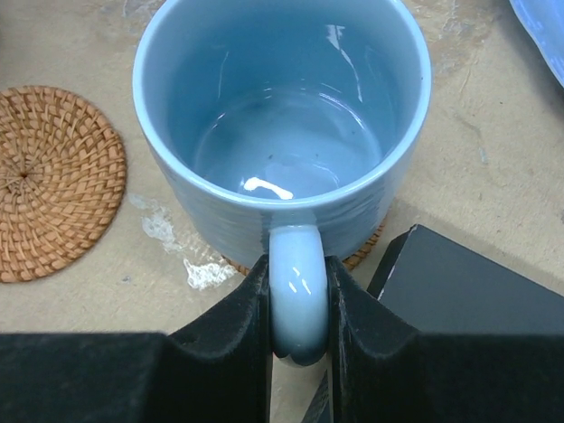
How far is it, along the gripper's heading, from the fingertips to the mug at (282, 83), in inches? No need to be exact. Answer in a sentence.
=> To be level with the mug at (282, 83), the gripper must still advance 3 in.
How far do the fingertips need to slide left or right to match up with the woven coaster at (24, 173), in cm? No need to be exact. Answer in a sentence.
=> Centering the tool tip on the woven coaster at (24, 173) calls for a sideways translation of 15 cm left.
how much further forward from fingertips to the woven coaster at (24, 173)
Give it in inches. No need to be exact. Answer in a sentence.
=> Along the gripper's pointing direction, the woven coaster at (24, 173) lies ahead of the fingertips by 3 in.
